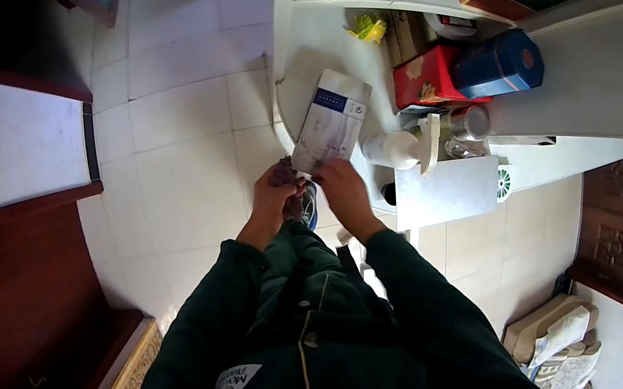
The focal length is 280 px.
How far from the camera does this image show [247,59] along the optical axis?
133.4 centimetres

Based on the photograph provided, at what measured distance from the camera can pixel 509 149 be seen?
26.42 inches

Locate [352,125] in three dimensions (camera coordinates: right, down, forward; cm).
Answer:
(7.6, -12.7, 50.3)

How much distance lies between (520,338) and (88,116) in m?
3.685

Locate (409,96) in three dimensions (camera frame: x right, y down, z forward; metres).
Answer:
(0.203, -0.204, 0.530)

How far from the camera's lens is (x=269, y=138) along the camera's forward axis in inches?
55.12

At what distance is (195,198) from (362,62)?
1.174 m

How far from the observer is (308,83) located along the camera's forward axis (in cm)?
55.4

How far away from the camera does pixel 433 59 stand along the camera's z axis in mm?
410

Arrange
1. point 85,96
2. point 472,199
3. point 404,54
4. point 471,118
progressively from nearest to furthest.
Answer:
1. point 471,118
2. point 404,54
3. point 472,199
4. point 85,96

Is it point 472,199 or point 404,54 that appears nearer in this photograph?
point 404,54

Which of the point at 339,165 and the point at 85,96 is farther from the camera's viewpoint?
the point at 85,96

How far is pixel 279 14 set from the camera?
0.517 meters

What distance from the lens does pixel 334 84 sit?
487 mm

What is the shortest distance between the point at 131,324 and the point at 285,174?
167.5 centimetres

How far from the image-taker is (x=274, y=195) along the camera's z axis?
1.496 ft

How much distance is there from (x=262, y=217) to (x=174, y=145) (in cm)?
115.8

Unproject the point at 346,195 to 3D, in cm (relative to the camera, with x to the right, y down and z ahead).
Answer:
(5.6, 0.2, 44.4)

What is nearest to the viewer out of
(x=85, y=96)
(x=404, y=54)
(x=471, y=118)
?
(x=471, y=118)

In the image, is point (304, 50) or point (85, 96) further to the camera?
point (85, 96)

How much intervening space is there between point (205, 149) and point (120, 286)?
993mm

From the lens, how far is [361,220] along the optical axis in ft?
1.435

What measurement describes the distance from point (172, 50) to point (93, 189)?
891 mm
